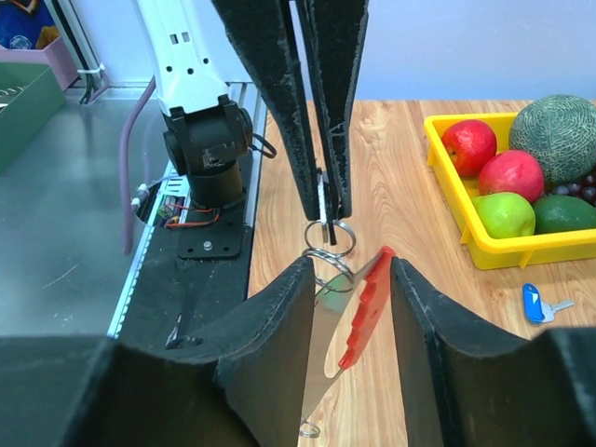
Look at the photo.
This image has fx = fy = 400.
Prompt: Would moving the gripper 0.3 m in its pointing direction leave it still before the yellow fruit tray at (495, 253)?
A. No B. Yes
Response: A

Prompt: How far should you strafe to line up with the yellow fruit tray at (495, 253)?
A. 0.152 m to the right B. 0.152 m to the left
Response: A

